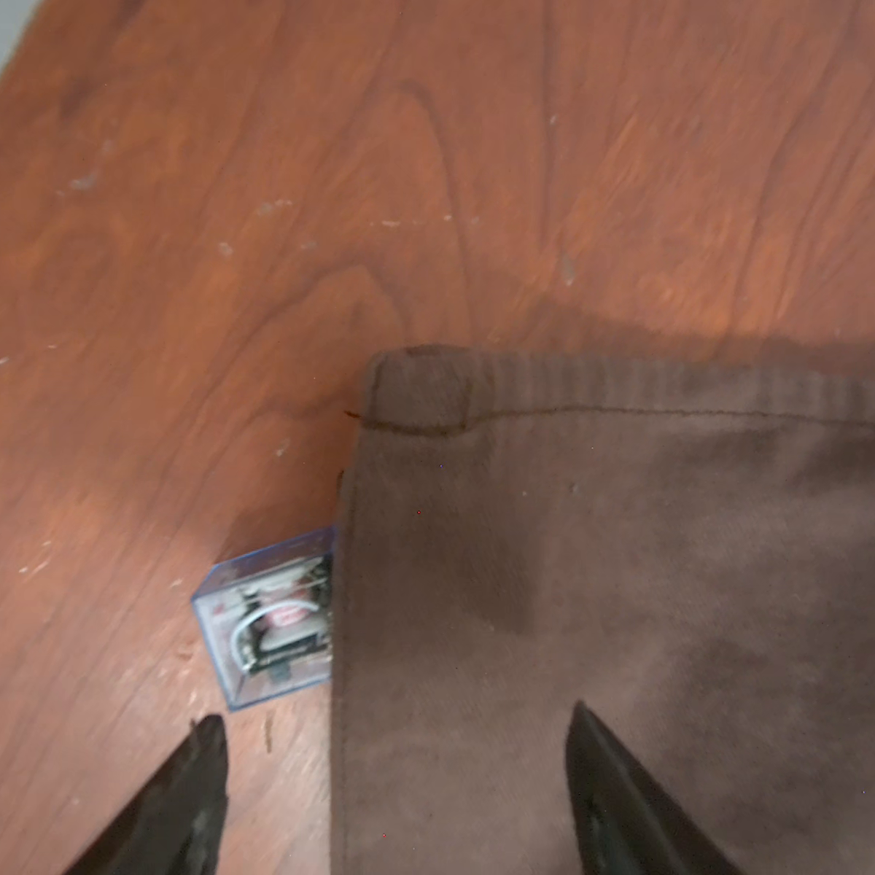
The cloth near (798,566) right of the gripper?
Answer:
Yes
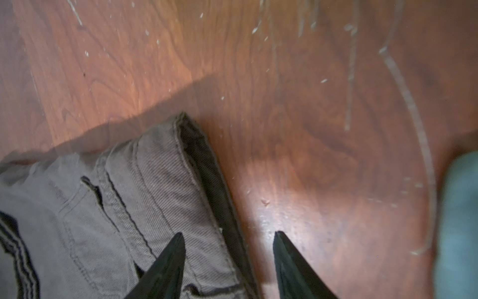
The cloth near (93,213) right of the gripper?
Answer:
No
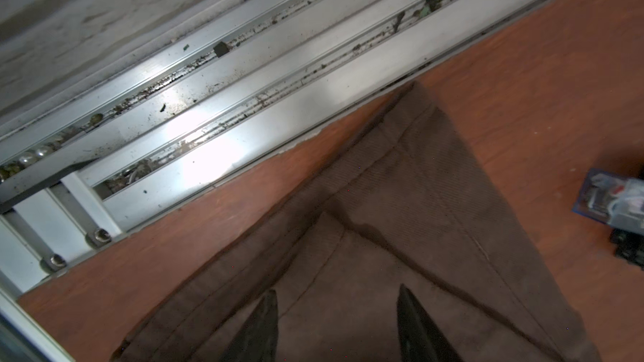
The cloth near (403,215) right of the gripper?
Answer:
Yes
